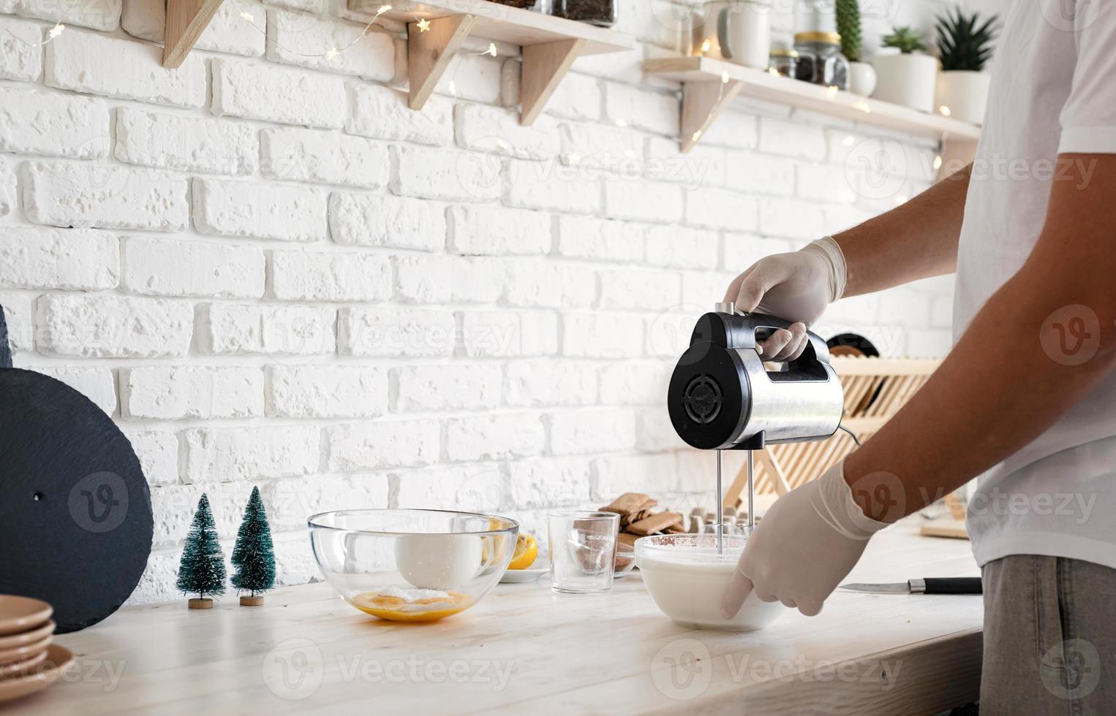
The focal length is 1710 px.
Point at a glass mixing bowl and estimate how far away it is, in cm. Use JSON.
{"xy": [412, 559], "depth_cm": 193.3}
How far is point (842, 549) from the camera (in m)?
1.752
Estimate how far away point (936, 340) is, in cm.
330.8
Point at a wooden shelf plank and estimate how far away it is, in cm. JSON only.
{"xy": [800, 97], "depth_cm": 277.4}
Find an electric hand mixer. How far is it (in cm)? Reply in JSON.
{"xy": [749, 393], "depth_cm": 190.6}
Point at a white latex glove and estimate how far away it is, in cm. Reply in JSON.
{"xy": [802, 546], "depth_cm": 177.1}
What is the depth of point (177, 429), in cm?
211.3
